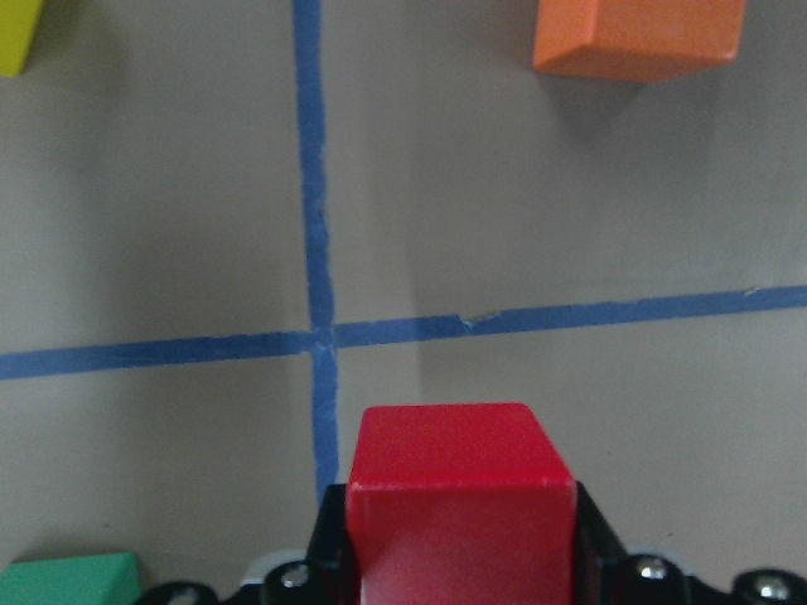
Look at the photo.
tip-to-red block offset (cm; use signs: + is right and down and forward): [0, -2, -2]
